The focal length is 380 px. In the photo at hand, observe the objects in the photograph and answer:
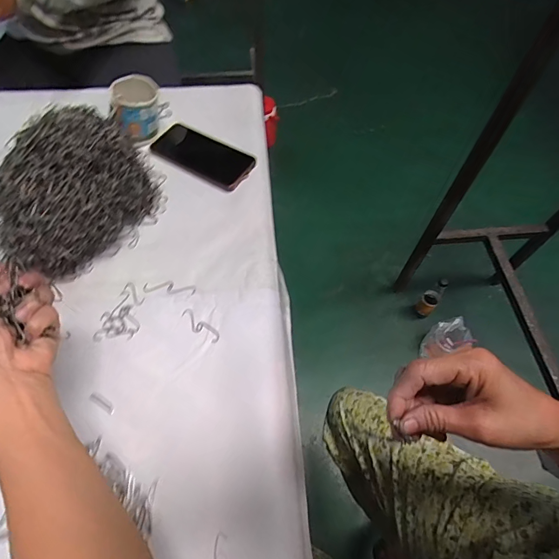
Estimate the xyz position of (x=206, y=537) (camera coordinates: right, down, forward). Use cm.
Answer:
(-7.1, 25.1, 37.0)

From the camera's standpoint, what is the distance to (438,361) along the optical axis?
26.4 centimetres

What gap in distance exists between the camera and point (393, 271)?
147.7 cm

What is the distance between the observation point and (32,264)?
47.1 cm

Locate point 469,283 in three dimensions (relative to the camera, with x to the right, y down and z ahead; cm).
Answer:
(73.7, 1.6, 147.4)

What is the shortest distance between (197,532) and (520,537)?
0.347 metres

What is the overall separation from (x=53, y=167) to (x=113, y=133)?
8.2 centimetres

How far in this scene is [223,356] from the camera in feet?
1.509

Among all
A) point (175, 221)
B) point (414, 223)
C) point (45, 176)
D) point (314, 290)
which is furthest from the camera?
point (414, 223)

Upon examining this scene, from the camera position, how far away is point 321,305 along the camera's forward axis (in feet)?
4.506

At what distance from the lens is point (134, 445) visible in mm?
410

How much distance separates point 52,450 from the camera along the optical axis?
0.898 ft

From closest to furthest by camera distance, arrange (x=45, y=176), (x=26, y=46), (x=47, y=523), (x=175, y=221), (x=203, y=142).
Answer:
(x=47, y=523)
(x=45, y=176)
(x=175, y=221)
(x=203, y=142)
(x=26, y=46)

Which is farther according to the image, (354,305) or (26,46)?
(354,305)

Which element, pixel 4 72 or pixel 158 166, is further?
pixel 4 72

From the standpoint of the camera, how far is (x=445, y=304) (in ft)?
4.967

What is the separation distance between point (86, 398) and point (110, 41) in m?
0.783

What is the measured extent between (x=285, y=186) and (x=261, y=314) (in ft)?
3.713

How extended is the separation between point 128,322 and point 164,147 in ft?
0.993

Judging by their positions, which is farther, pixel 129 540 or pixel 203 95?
pixel 203 95

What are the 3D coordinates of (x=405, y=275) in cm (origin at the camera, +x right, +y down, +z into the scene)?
(46.3, -1.5, 139.3)

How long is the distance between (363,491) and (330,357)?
636 mm

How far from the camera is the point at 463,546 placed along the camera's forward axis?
1.497ft
